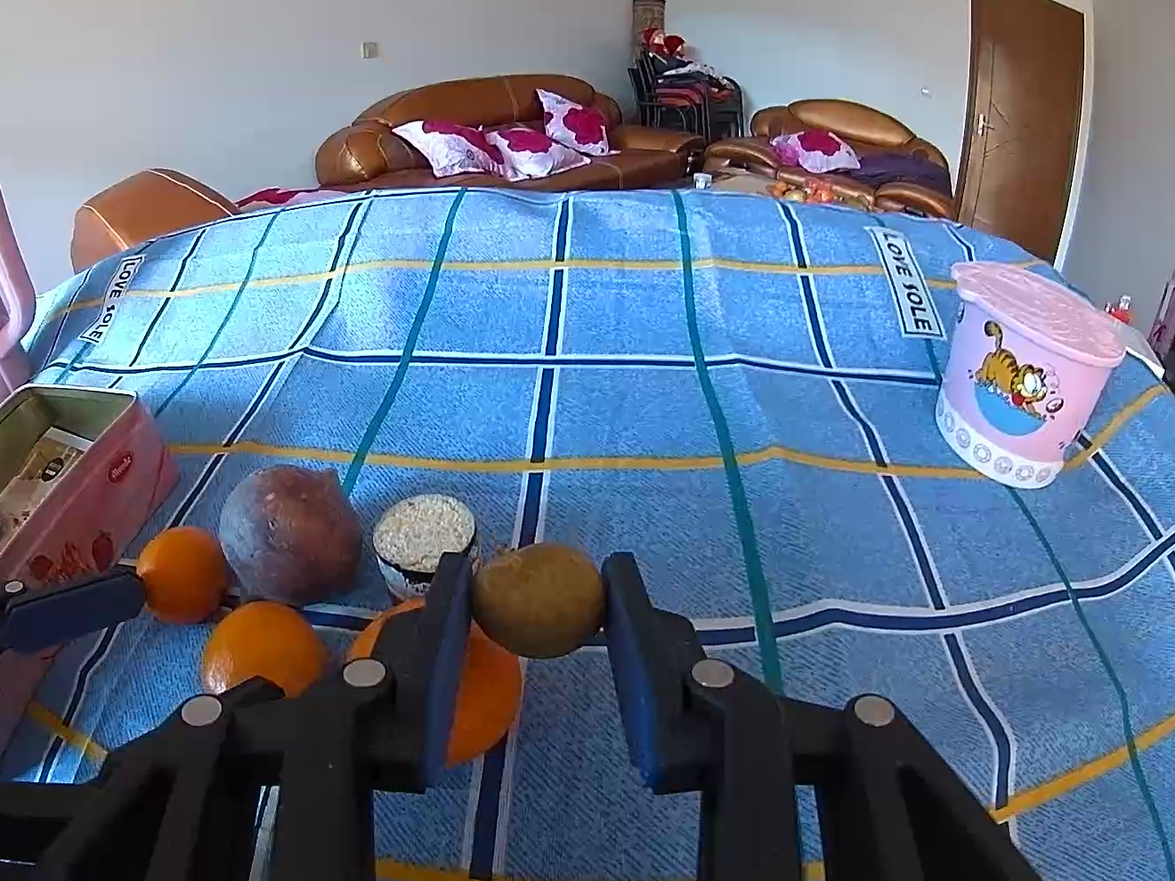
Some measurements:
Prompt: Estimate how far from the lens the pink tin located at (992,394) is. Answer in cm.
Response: 18.3 cm.

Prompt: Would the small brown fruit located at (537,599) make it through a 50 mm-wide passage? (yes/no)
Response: Yes.

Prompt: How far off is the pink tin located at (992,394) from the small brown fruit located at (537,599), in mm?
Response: 228 mm.

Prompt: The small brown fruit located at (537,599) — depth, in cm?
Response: 10.5 cm.

